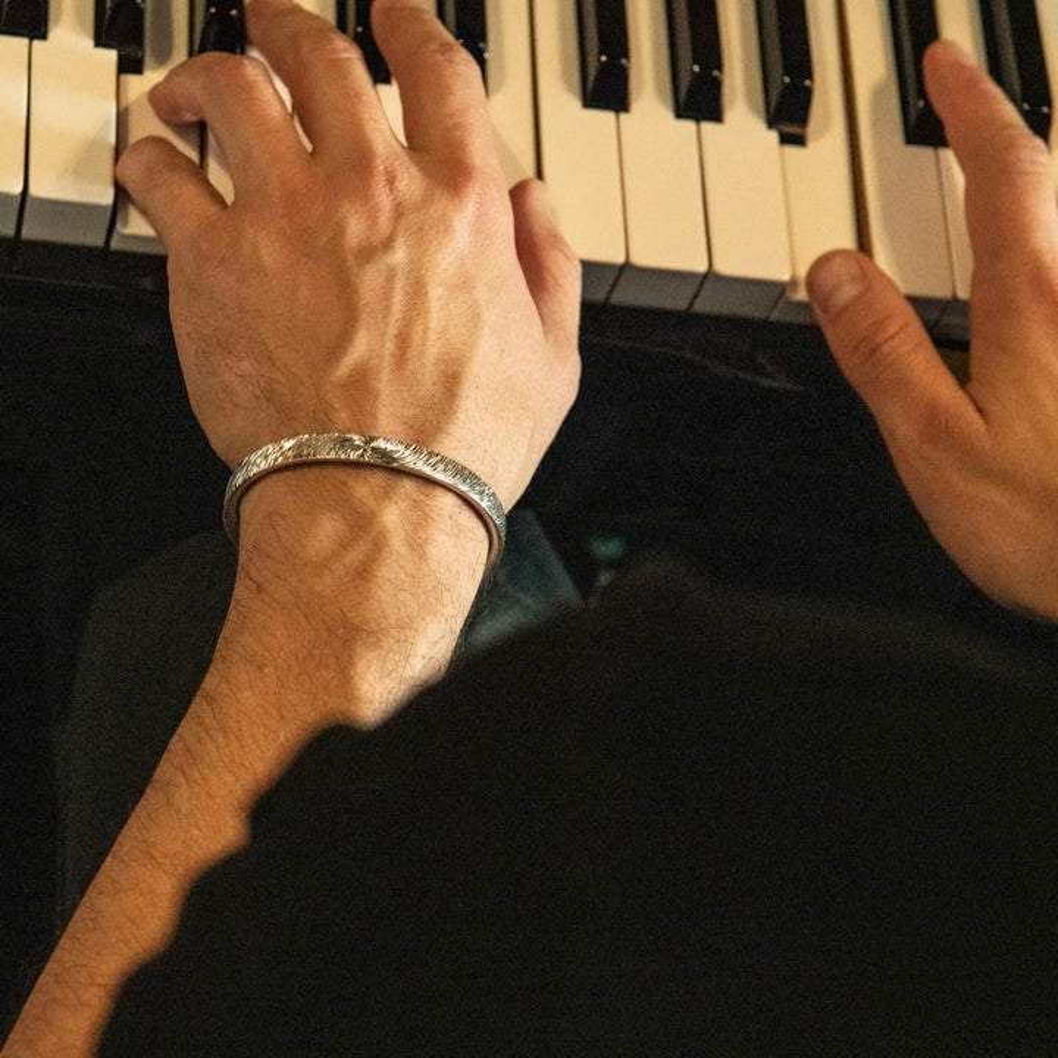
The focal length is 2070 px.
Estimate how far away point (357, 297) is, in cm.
53.8
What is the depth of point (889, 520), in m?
0.662
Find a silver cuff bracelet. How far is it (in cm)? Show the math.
Location: (368, 457)
Edges: (244, 460), (494, 492)
Size in pixels = √((494 − 244)² + (492 − 460)²) = 252 px
Physical size ≈ 6.3 cm
Depth = focal length × physical size ÷ size in pixels = 2070 × 6.3 ÷ 252 = 51.8 cm
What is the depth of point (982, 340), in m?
0.578
